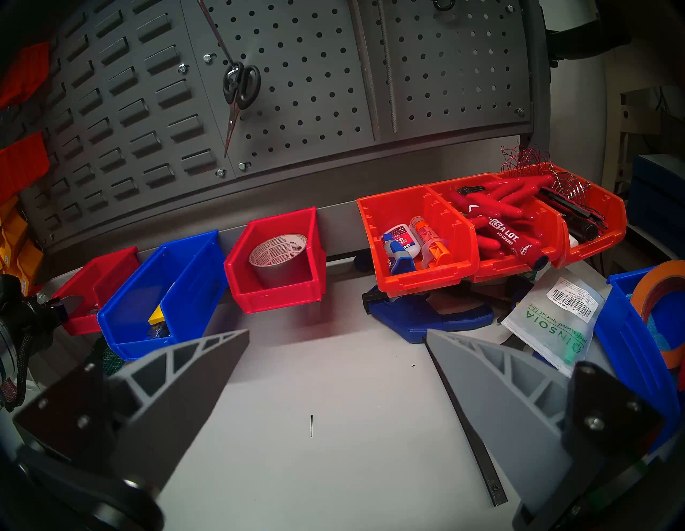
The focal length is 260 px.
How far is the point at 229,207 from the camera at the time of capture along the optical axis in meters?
0.51

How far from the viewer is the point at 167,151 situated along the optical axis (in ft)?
1.16

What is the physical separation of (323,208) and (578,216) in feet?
1.05

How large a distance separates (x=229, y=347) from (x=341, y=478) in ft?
0.72

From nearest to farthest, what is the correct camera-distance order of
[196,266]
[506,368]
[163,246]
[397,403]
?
[506,368] → [397,403] → [196,266] → [163,246]

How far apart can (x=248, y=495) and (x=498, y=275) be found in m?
0.34

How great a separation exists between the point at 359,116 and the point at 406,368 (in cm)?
33.6

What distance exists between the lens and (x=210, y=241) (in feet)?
1.21

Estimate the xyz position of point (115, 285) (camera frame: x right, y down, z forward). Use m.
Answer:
(-0.335, 0.034, 0.348)

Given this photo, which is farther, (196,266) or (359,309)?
(359,309)

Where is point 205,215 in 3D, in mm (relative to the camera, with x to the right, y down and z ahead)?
(-273, -99, 519)

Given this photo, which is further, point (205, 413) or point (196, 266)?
point (196, 266)

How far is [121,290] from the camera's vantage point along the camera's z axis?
30.1 cm

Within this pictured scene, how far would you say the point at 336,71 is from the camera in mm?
314

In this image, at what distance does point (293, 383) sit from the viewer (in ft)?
1.06

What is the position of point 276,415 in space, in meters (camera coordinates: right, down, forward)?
(-0.072, 0.178, 0.290)

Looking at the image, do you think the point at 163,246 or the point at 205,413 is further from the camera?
the point at 163,246

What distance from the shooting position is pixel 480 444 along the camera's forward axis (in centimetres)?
20.7

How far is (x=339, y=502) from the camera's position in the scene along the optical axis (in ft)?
0.66

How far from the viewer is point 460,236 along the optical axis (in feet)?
0.86

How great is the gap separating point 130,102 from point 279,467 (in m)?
0.51

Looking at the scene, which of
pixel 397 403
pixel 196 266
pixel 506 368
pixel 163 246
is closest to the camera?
pixel 506 368

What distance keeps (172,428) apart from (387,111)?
0.39 m
